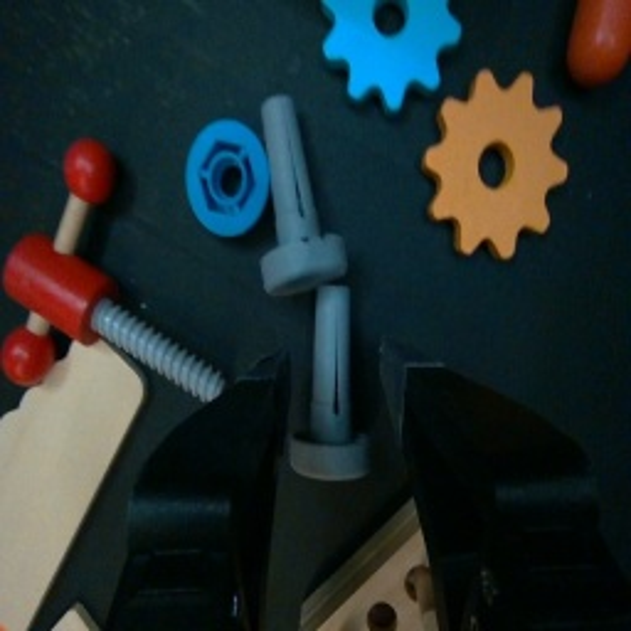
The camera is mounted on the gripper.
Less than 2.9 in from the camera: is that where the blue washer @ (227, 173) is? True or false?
false
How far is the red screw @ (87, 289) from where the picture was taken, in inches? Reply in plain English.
Measured from the camera, the red screw @ (87, 289) is 6.3 in away.
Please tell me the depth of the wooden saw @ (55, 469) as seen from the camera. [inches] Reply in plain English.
Relative to the camera, the wooden saw @ (55, 469) sits at a depth of 7.2 in.
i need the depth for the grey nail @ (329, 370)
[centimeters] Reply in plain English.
In this image, the depth of the grey nail @ (329, 370) is roughly 15.4 cm.
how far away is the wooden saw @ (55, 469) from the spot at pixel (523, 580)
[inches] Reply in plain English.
The vector from the spot at pixel (523, 580) to the wooden saw @ (55, 469) has a length of 7.9 in.
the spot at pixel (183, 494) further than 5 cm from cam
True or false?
true
